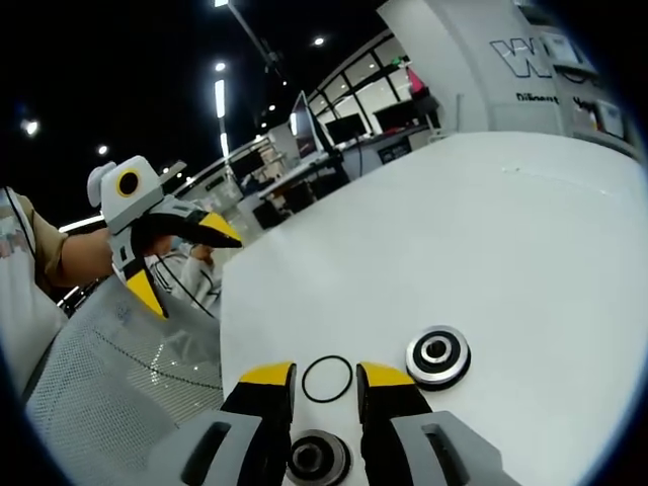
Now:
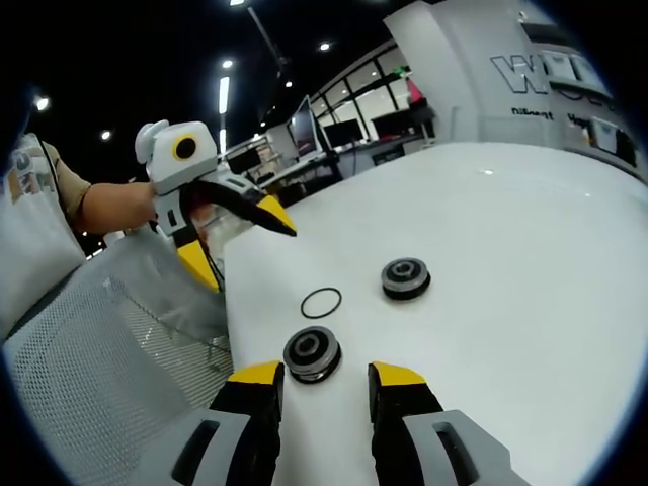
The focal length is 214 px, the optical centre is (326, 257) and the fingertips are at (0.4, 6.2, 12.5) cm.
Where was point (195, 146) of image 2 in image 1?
[137, 180]
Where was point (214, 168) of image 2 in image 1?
[161, 199]
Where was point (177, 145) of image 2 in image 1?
[120, 182]
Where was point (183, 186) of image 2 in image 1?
[134, 222]
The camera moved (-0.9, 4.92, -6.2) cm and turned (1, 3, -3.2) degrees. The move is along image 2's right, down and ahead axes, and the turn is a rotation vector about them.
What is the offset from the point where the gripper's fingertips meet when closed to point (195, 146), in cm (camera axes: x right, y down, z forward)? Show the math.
Match in image 1: (137, 180)
Lens distortion: too large to triangulate
Depth by eye ≈ 16.5 cm
Right of the camera ≈ -13.2 cm
Down from the camera ≈ -11.2 cm
From the fingertips = (right, down, depth) − fingertips = (-13.2, -11.2, 16.5) − (0.4, 6.2, 12.5) = (-13.6, -17.4, 4.0) cm
Between the fingers? no
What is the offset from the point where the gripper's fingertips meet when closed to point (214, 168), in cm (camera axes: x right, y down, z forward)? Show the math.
Match in image 1: (161, 199)
Lens distortion: too large to triangulate
Depth by eye ≈ 20.2 cm
Right of the camera ≈ -12.6 cm
Down from the camera ≈ -10.0 cm
From the fingertips = (right, down, depth) − fingertips = (-12.6, -10.0, 20.2) − (0.4, 6.2, 12.5) = (-13.0, -16.2, 7.7) cm
Between the fingers? no
